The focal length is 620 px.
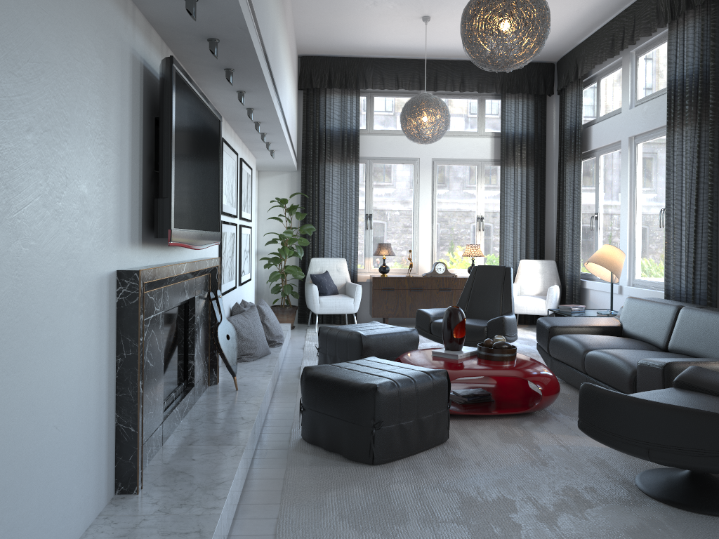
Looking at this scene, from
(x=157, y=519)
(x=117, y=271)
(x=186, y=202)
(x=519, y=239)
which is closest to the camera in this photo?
(x=157, y=519)

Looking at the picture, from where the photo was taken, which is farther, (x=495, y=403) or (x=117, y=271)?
(x=495, y=403)

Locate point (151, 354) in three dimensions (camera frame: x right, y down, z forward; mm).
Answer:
(-815, 429, 2436)

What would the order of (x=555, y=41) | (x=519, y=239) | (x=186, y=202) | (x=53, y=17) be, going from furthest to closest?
(x=519, y=239), (x=555, y=41), (x=186, y=202), (x=53, y=17)

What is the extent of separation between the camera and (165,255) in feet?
9.11

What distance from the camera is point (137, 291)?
2.12 meters

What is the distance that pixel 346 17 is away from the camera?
6348mm

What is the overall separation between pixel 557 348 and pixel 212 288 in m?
2.48

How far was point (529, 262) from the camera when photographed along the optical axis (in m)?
7.65

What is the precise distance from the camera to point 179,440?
2.70m

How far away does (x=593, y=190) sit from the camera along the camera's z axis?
708 cm

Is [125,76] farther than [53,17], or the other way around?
[125,76]

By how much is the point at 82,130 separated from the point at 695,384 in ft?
8.97

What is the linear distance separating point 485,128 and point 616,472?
226 inches

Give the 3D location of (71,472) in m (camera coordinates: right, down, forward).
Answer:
(-0.81, 0.64, 1.74)

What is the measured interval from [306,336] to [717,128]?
423 cm

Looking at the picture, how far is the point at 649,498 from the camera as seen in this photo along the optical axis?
8.13 ft

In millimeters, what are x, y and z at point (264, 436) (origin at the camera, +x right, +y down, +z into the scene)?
(-498, 1004, 3258)

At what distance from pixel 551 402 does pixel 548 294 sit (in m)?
3.59

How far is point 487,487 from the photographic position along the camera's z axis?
260cm

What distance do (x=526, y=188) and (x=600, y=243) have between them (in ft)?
4.23

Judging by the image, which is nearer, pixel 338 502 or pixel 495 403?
pixel 338 502

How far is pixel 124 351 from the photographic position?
212 cm
